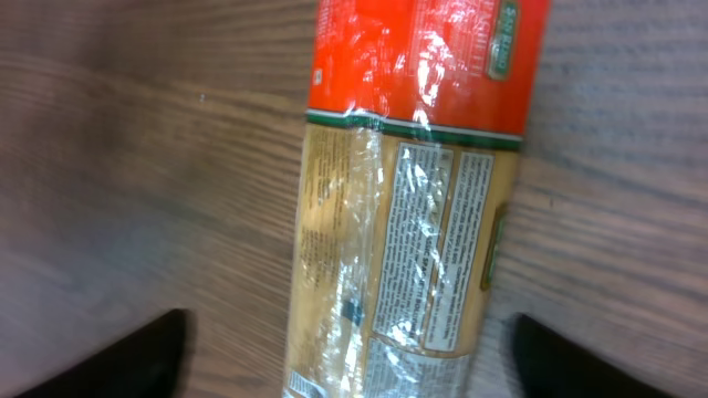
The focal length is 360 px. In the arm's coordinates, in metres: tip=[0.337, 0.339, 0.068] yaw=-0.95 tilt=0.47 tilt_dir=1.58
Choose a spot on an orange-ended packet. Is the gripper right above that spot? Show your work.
Orange-ended packet: at (404, 221)
Where the gripper would land: (393, 275)
Gap right in the picture ≈ 0.003 m
Gap up in the picture ≈ 0.021 m
Picture right, in the arm's axes = (cos(yaw), sin(yaw)) = (cos(-0.95), sin(-0.95)) = (0.582, -0.813)
Picture up, in the arm's axes = (-sin(yaw), cos(yaw)) = (0.813, 0.582)
Move = gap right × picture right + gap up × picture up = 0.003 × (0.582, -0.813) + 0.021 × (0.813, 0.582) = (0.019, 0.010) m
New position = tip + move = (0.337, 0.339) + (0.019, 0.010) = (0.356, 0.349) m
Distance to move = √(0.019² + 0.010²) = 0.021 m
Lined up (within 0.02 m)? 0.021 ≥ 0.02, so no
